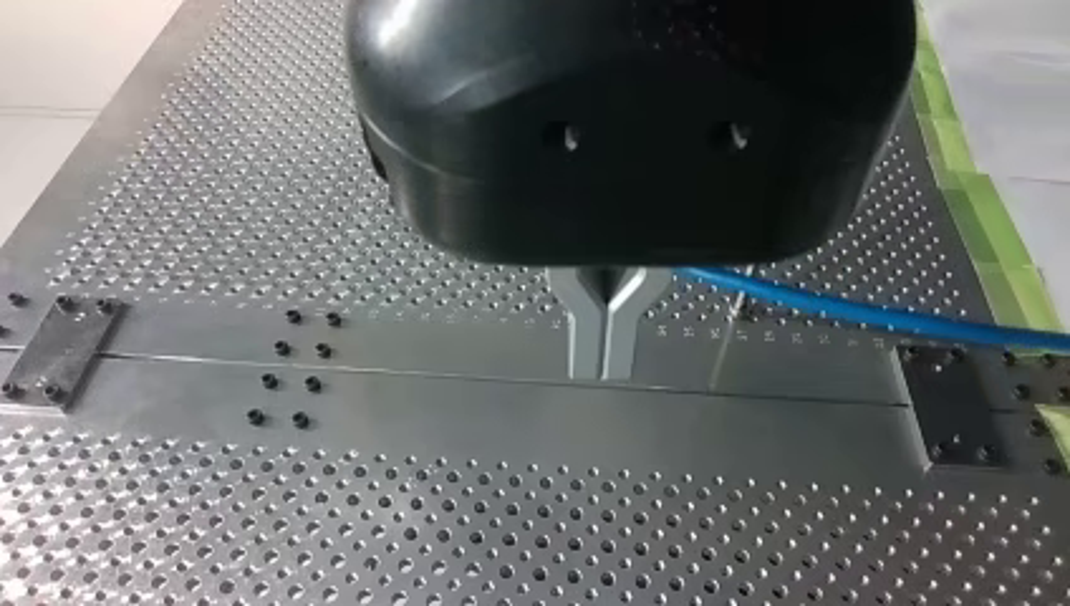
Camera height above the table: 44.0 centimeters
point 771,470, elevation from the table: 0.0 centimeters
